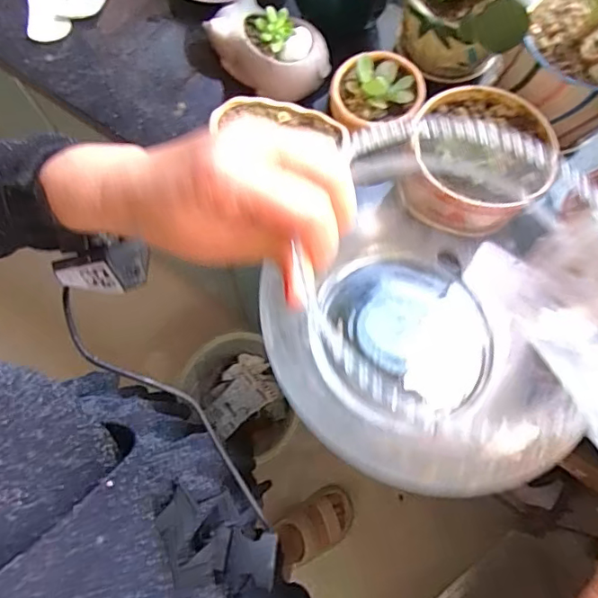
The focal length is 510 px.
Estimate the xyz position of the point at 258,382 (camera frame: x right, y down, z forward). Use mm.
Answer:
(-97, 176, 1225)

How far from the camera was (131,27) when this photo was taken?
58.0 centimetres

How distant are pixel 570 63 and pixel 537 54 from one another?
33mm

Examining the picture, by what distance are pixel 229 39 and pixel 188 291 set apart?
2.979 feet

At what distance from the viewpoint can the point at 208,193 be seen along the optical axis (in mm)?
208

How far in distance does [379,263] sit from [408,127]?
11.1 cm

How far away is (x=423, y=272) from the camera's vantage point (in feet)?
1.124

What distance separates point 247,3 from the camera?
0.519m

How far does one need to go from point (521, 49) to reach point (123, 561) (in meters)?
0.498

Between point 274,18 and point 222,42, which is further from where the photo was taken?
point 222,42

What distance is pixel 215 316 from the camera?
138.3cm

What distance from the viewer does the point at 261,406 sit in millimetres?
1199

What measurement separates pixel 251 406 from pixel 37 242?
0.932m

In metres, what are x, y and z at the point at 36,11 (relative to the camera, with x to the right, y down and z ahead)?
(-0.342, -0.375, 0.589)

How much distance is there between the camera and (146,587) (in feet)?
0.847

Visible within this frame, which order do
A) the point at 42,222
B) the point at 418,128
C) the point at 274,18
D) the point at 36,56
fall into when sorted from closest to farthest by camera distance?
the point at 418,128
the point at 42,222
the point at 274,18
the point at 36,56

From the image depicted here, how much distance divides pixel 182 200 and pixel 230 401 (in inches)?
40.81

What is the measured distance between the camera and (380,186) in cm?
31.3

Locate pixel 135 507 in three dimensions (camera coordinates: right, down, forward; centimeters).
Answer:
(-8.1, 9.8, 26.9)

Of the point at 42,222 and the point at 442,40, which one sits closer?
the point at 42,222

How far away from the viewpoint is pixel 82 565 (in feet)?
0.752

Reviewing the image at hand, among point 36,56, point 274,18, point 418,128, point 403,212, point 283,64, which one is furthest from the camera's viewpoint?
point 36,56

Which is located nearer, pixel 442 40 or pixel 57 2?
pixel 442 40
